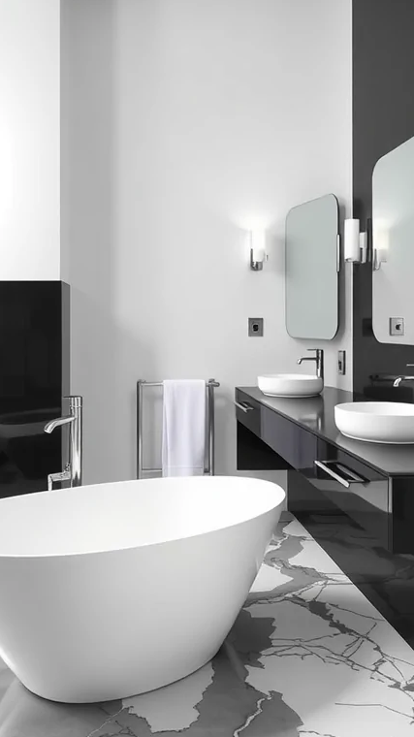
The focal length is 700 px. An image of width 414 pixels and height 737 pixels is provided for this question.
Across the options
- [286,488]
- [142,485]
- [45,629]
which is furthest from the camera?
[286,488]

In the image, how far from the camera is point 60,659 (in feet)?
6.41

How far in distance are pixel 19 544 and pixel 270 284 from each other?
209cm

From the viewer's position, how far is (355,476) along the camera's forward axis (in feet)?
6.61

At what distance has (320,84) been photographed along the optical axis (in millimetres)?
3864

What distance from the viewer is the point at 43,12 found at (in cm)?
338

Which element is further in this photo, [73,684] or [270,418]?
[270,418]

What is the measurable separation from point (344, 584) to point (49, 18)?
3018mm

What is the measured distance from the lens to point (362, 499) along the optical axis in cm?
210

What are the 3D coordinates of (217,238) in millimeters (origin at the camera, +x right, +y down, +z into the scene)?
(59, -726, 3866)

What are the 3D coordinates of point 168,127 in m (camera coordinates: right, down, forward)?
(-0.21, -1.33, 3.82)

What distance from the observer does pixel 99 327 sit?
3836 mm

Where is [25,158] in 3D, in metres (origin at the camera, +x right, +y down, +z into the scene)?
(-0.90, -1.04, 3.39)

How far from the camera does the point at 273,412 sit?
3008 millimetres

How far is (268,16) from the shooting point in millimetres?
3813

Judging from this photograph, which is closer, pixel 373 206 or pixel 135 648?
pixel 135 648

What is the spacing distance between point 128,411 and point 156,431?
0.19 meters

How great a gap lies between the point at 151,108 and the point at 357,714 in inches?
122

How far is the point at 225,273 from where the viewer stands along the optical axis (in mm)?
3878

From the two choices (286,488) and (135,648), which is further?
(286,488)

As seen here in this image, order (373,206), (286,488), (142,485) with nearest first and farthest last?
(142,485), (373,206), (286,488)

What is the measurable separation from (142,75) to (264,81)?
2.22 feet

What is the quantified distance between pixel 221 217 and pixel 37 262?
1.07 meters
